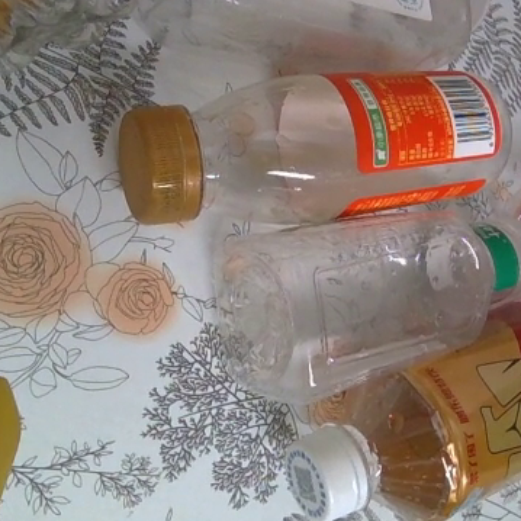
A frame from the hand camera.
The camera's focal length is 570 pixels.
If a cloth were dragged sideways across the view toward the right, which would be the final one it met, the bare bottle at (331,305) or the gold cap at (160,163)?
the bare bottle

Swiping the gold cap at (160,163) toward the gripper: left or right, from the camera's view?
right

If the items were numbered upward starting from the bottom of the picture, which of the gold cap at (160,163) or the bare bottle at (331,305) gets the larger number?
the gold cap

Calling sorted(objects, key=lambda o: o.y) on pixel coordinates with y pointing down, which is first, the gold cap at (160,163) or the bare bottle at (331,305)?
the gold cap

